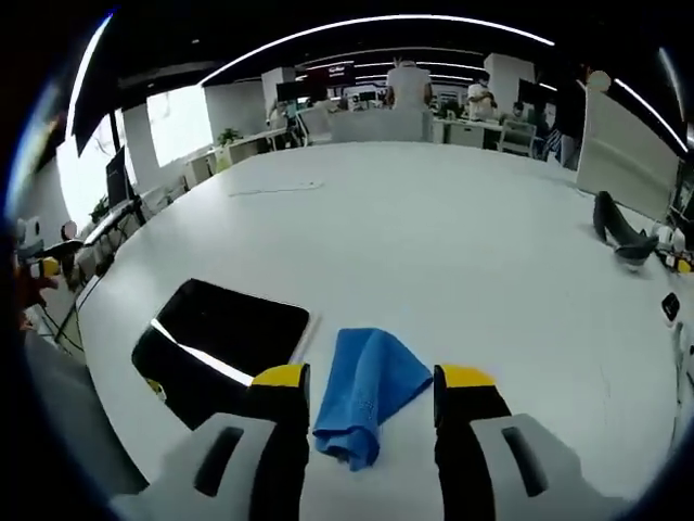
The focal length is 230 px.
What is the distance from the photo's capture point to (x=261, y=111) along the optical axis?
4.569 m

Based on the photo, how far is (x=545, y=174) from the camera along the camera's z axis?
1.820 ft

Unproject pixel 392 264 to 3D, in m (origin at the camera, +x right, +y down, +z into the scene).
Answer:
(0.038, -0.001, 0.260)

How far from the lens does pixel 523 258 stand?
24.9cm

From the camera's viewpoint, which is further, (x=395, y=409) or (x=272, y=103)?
(x=272, y=103)

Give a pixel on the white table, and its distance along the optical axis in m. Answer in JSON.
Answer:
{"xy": [455, 249], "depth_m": 0.274}

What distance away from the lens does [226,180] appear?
0.651 meters

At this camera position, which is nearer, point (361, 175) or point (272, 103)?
point (361, 175)

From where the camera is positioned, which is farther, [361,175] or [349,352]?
[361,175]

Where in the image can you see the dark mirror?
(222, 337)

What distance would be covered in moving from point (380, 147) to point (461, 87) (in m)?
5.385

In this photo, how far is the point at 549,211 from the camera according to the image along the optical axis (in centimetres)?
35.1

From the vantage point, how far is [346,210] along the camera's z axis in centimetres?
37.4

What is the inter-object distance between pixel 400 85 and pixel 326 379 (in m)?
2.391

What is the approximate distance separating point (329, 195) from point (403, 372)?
361 millimetres

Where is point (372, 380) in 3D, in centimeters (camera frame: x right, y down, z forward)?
(0.9, 7.6, 13.7)

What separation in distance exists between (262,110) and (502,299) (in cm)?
655.3

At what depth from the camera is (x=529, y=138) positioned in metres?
1.986

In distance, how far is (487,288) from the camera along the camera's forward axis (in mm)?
219

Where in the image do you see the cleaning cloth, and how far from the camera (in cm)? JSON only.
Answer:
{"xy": [367, 393], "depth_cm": 12.7}
